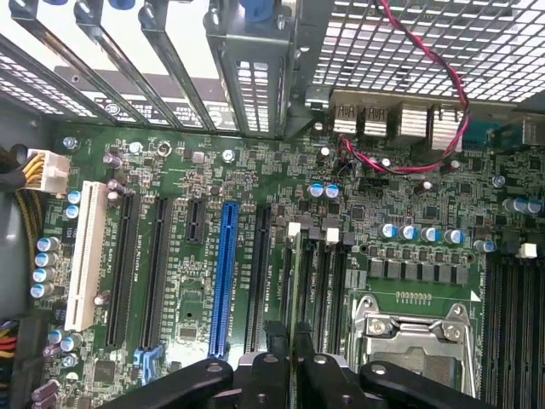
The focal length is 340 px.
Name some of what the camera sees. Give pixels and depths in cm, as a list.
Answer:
- metal processor socket (417, 328): 19.8 cm

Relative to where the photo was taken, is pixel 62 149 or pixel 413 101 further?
pixel 62 149

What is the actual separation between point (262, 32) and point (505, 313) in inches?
8.37

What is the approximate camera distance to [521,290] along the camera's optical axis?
20.3 cm

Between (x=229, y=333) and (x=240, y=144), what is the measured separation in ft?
0.384

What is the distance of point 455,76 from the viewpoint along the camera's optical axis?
4.26 inches

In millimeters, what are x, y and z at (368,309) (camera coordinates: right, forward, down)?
(59, 204, 62)

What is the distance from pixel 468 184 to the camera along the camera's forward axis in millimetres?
211

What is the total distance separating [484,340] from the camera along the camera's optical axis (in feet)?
0.668

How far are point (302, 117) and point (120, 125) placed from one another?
0.116m

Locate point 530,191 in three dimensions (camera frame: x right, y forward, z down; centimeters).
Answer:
(16.5, 21.2, -1.1)

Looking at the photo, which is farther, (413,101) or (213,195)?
(213,195)

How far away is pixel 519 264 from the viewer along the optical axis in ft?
0.663

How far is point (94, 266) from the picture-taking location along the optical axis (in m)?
0.200

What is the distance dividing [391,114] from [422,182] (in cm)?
4.5

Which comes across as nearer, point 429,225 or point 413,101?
point 413,101

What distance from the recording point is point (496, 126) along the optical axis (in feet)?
0.670

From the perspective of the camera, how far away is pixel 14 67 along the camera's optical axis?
140mm
